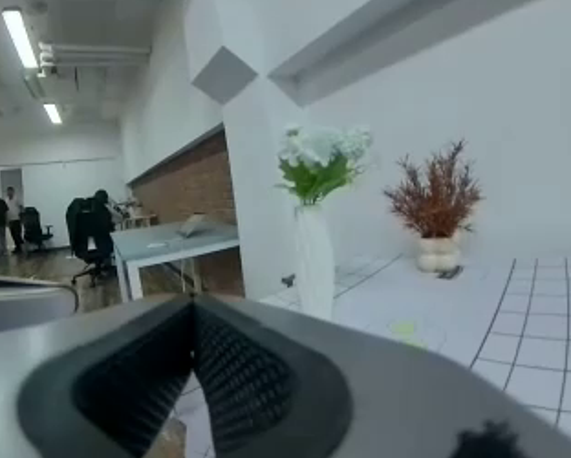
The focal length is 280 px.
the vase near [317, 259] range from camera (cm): 50.8
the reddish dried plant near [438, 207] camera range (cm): 61.7
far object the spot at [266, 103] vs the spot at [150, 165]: spot at [150, 165]
